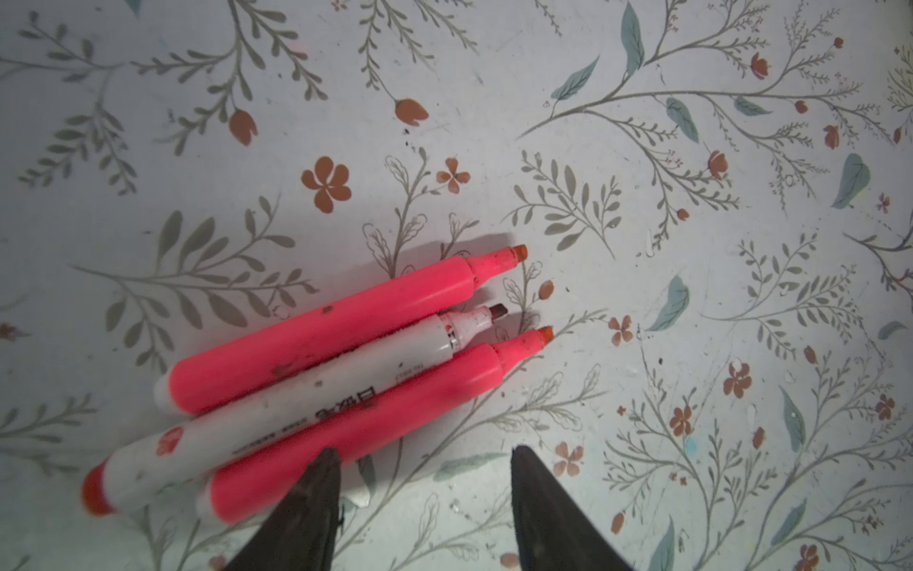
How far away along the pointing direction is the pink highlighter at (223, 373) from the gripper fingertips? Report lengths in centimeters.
1.1 centimeters

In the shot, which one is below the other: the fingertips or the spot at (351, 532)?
The spot at (351, 532)

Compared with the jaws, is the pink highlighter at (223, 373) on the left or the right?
Left

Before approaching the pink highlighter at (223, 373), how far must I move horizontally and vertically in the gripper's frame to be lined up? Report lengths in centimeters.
Left: 5.8 centimeters, up: 2.4 centimeters

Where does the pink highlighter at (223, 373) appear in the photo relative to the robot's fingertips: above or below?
Above

